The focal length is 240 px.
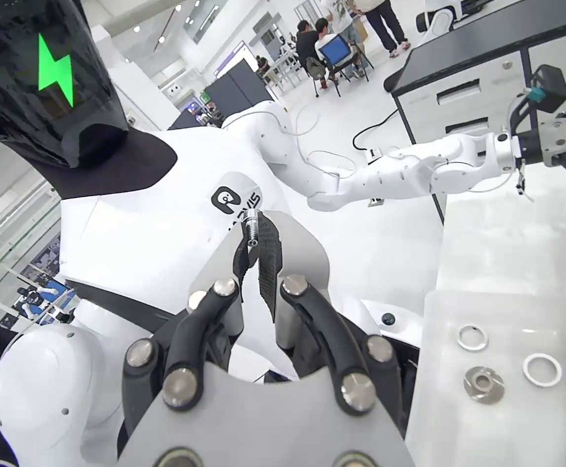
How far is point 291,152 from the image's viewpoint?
0.472 meters

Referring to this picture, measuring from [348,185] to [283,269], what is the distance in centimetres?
51.7

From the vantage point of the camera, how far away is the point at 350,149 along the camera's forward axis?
7.669ft

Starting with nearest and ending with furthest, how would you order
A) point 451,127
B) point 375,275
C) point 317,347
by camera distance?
point 317,347 < point 451,127 < point 375,275

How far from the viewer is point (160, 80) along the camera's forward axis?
480.6cm

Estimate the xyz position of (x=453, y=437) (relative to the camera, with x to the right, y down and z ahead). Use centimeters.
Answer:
(26.5, 31.8, 35.2)

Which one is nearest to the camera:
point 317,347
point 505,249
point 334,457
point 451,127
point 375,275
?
point 334,457

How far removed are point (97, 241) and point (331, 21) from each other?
3.875 meters

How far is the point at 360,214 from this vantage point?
177.1 cm

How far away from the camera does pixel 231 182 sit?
284mm

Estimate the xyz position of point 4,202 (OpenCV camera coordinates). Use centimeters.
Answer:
(-499.6, -54.2, 369.6)

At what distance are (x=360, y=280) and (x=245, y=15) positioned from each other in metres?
6.368

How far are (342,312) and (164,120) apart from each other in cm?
464.7

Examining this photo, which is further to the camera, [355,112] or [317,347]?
[355,112]

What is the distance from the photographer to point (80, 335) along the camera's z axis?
0.237m

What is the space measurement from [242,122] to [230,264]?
0.363 m

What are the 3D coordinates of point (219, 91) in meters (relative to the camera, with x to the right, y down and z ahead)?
(-1.078, -2.349, 3.768)

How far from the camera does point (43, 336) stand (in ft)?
0.752

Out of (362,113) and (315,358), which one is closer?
(315,358)

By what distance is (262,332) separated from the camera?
340 millimetres

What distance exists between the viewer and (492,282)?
0.451 meters

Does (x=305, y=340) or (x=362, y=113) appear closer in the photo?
(x=305, y=340)

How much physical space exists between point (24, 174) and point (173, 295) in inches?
231.05
